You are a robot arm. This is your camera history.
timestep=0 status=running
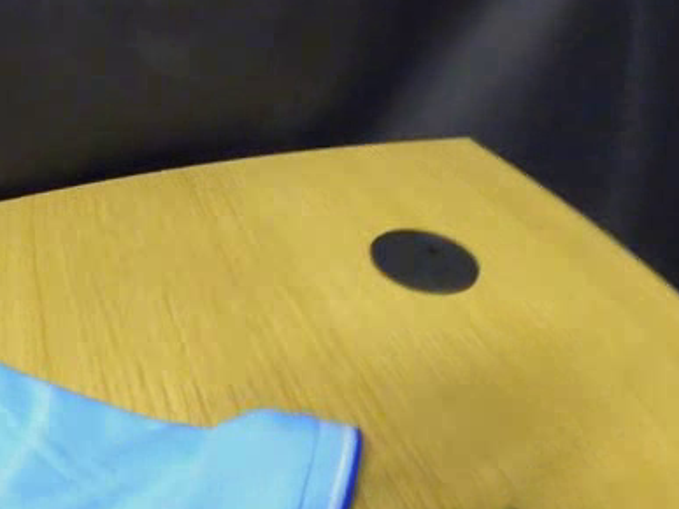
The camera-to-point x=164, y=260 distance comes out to 25 cm.
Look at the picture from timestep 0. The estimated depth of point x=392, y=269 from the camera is 26 cm.
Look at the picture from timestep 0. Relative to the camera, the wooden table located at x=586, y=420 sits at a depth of 20 cm.
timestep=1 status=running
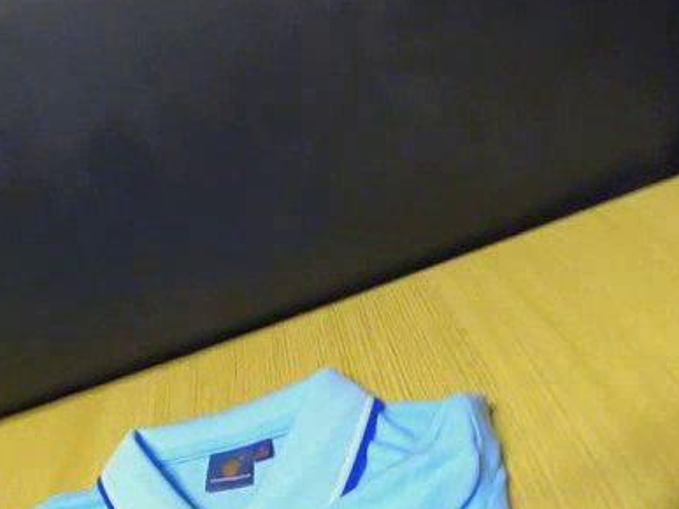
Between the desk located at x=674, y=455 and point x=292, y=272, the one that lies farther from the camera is point x=292, y=272.
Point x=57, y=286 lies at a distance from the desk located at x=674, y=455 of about 38 cm.
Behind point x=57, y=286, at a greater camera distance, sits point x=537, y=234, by 7 cm.
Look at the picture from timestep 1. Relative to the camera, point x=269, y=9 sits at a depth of 29 cm.
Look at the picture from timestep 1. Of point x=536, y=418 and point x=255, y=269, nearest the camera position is point x=536, y=418.
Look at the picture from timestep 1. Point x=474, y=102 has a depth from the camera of 35 cm.
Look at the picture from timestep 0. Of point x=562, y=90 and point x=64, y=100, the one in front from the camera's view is point x=64, y=100.
